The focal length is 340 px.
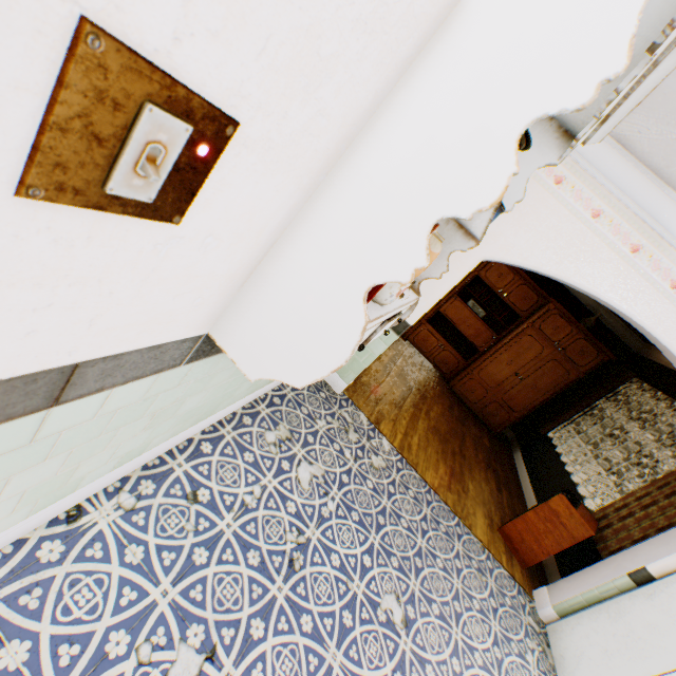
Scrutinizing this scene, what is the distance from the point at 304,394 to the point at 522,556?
3.21 m

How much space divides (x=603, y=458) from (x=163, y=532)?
20.2 feet

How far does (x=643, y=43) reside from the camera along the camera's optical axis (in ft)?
3.32

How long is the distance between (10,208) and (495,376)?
7332mm

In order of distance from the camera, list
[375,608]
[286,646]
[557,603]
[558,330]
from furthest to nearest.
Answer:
[558,330]
[557,603]
[375,608]
[286,646]

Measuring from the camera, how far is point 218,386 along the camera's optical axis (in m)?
1.72

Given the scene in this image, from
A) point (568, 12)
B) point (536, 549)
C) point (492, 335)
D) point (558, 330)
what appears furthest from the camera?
point (492, 335)

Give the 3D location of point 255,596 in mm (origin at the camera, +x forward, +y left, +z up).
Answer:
(1746, 428, -1334)

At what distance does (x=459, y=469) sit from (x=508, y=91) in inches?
187

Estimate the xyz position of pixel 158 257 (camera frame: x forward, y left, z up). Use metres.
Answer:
(0.67, 0.36, 0.16)

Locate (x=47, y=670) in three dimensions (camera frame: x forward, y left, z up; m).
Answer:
(1.14, 0.98, -1.12)

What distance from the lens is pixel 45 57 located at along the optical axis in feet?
1.10

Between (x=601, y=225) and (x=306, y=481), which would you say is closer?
(x=306, y=481)

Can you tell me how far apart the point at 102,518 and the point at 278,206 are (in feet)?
5.34

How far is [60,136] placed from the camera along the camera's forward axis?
0.39 meters

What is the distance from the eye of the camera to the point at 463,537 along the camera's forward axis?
3.50 m

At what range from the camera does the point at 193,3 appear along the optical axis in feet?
1.28

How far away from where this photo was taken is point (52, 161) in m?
0.40

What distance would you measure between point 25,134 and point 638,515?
5.53 meters

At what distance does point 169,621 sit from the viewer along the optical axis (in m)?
1.45

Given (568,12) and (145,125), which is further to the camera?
(568,12)

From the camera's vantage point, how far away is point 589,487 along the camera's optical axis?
12.8 m

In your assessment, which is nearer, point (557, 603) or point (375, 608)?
point (375, 608)
